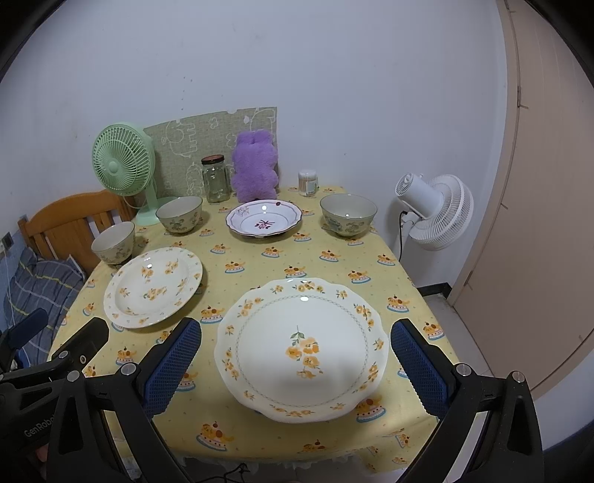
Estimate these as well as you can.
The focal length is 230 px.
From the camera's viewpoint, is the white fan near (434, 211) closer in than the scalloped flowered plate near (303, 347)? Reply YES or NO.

NO

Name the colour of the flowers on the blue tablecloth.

The tablecloth isn't blue; it's yellow, with a repeating pattern of small orange, white and blue motifs.

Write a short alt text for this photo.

Robot gripper jaws reach toward a table set with flowered plates and bowls, with a fan on either side.

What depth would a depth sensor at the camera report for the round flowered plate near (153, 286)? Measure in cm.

37.3 cm

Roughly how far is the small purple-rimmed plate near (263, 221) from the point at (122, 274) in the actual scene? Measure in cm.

34.9 cm

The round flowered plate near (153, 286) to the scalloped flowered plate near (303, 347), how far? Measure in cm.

30.1 cm

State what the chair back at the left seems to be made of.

Wood

